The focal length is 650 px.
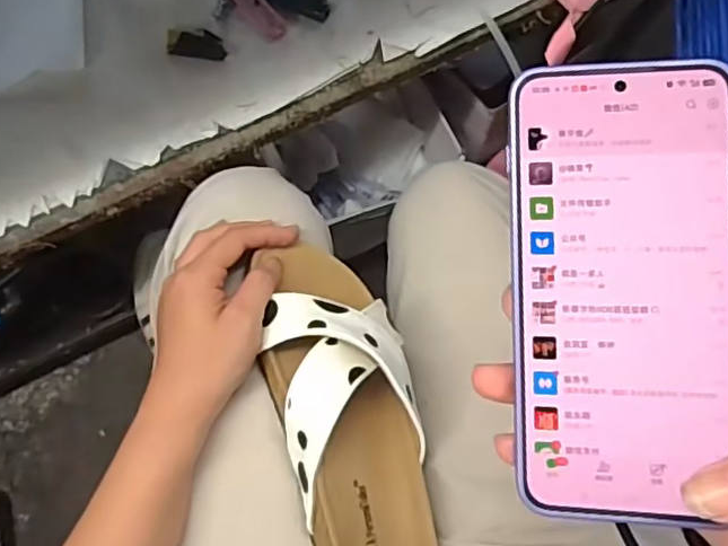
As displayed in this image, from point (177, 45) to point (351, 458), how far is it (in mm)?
359

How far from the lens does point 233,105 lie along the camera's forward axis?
1.714 ft

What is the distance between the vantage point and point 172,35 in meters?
0.53

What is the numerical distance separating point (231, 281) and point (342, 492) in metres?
0.14

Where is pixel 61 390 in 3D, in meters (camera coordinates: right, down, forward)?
(-0.435, 0.164, 0.951)

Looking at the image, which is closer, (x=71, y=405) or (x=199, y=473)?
(x=199, y=473)

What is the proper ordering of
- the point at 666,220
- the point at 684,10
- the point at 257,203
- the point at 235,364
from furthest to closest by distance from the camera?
the point at 684,10 → the point at 257,203 → the point at 235,364 → the point at 666,220

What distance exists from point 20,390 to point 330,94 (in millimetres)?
693

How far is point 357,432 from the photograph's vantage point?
0.42 metres

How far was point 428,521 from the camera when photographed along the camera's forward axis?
430 millimetres

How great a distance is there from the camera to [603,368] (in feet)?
0.81

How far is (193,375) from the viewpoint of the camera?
1.251 ft

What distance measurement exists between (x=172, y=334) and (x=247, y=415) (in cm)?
7.2

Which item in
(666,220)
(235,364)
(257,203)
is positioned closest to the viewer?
(666,220)

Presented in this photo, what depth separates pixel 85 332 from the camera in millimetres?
881

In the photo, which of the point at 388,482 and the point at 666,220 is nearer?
the point at 666,220

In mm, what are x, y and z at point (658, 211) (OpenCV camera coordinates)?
(106, -23, 237)

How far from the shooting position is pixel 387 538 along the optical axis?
1.381 feet

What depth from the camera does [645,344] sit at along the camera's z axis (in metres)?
0.24

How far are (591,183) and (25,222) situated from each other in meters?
0.44

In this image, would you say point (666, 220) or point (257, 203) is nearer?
point (666, 220)

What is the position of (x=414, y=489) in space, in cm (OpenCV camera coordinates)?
(3.1, 13.3, 43.5)

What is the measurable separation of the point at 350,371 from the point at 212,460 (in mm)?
102
